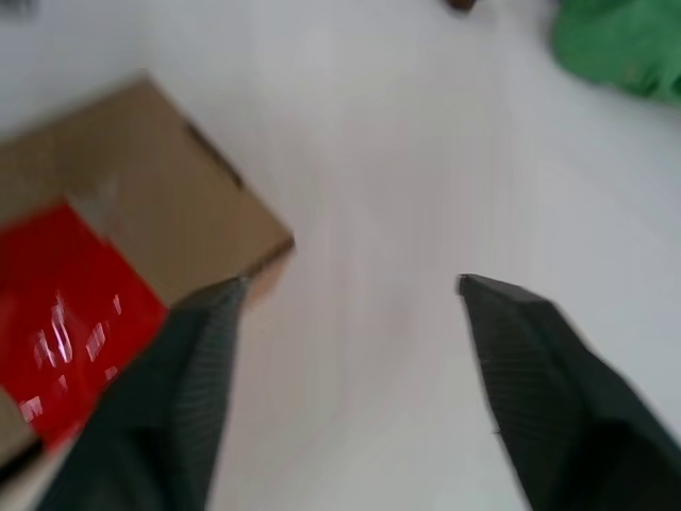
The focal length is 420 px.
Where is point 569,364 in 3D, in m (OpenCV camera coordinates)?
(0.036, 0.017, 0.062)

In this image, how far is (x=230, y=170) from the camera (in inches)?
6.39

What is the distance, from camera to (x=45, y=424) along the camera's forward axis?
11.6 cm

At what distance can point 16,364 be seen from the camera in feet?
0.391

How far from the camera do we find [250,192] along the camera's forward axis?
0.160 m

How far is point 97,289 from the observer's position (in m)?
0.134

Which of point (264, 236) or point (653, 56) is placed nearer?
point (264, 236)

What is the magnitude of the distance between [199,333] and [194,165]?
0.108 metres

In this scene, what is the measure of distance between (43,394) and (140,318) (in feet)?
0.108

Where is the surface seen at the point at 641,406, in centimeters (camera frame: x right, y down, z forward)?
(4.5, 2.3, 6.0)

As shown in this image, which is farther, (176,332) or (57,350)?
(57,350)

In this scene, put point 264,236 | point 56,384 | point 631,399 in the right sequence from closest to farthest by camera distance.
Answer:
point 631,399, point 56,384, point 264,236

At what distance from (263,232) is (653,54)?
0.321 metres

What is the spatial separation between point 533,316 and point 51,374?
13.0 cm

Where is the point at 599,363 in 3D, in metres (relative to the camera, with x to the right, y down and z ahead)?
(0.041, 0.017, 0.063)

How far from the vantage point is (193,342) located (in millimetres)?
67

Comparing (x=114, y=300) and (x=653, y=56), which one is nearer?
(x=114, y=300)

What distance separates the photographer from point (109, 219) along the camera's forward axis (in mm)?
146

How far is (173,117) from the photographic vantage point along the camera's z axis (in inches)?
6.52

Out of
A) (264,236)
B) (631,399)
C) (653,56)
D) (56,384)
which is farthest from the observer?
(653,56)

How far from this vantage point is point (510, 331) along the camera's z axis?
0.076 meters

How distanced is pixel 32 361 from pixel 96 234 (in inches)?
1.75
